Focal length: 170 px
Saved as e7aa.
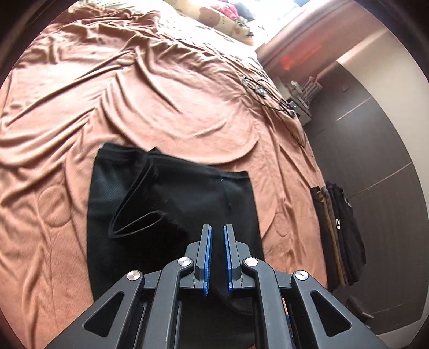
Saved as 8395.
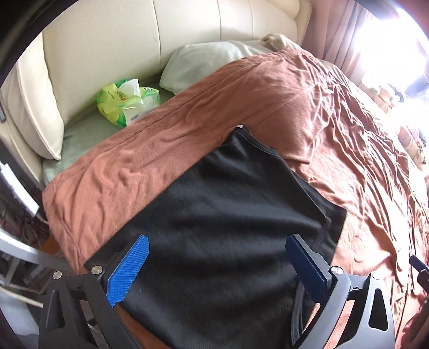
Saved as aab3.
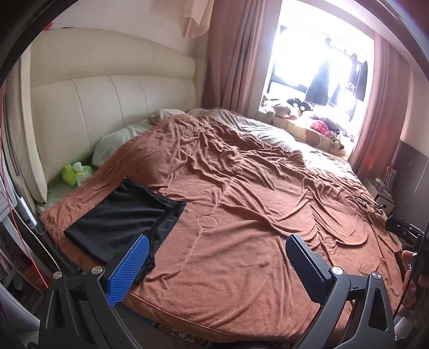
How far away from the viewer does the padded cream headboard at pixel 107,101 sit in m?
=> 0.558 m.
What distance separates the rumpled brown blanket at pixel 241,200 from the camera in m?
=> 0.568 m.
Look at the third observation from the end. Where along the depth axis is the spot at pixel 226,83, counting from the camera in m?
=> 0.438 m.
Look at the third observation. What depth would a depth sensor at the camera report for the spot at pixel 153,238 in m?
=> 0.360 m.
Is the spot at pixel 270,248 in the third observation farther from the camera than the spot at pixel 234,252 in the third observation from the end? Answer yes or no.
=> Yes.
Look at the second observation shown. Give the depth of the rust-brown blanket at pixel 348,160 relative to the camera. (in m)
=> 0.310 m.
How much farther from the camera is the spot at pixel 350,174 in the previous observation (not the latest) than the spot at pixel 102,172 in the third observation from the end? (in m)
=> 0.136 m.
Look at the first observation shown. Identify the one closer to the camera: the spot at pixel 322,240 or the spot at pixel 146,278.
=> The spot at pixel 146,278.
